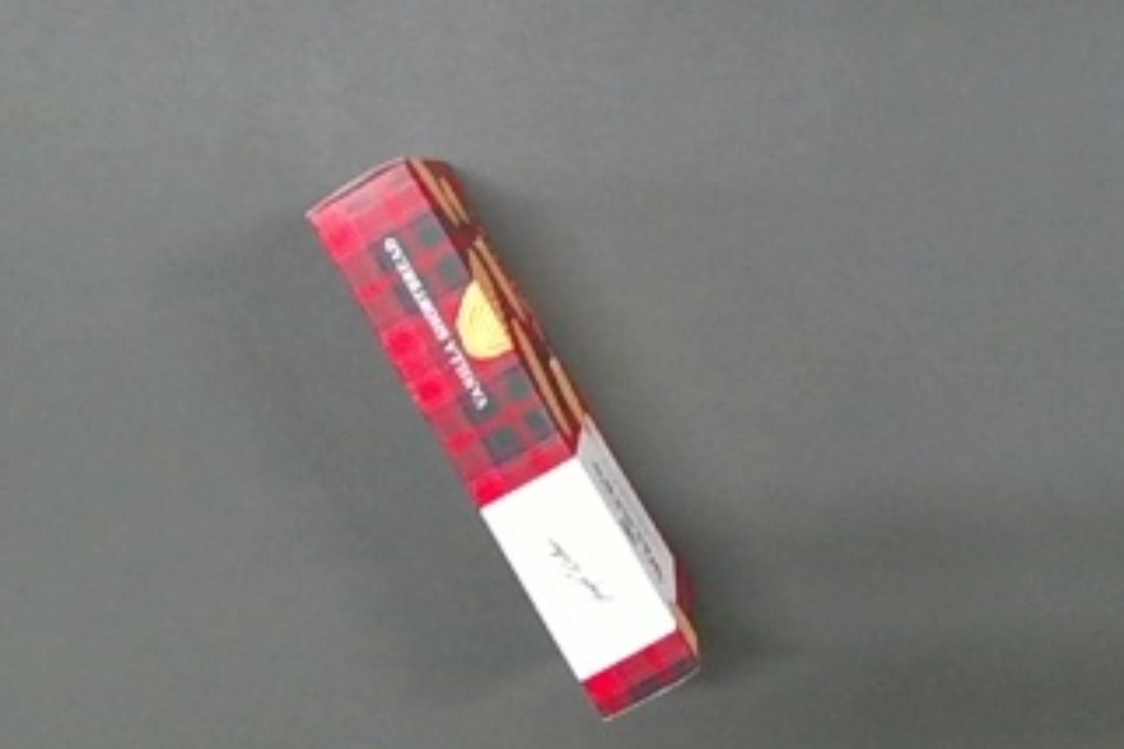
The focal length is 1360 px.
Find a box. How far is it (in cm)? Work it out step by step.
Position in the image: (460, 334)
Edges: (367, 173), (665, 688)
Size in the image = sqrt((665 - 367)**2 + (688 - 173)**2) = 595 px
True size ~ 21.5 cm
Depth = focal length * true size / size in the image = 1360 * 21.5 / 595 = 49.1 cm
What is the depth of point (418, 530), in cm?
59.5
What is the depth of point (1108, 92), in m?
0.564
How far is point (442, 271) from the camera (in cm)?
48.0
